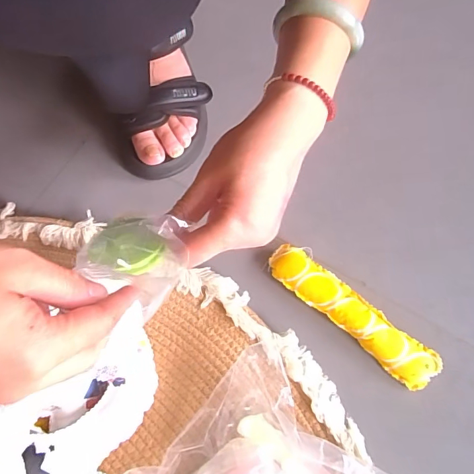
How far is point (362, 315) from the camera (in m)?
0.432
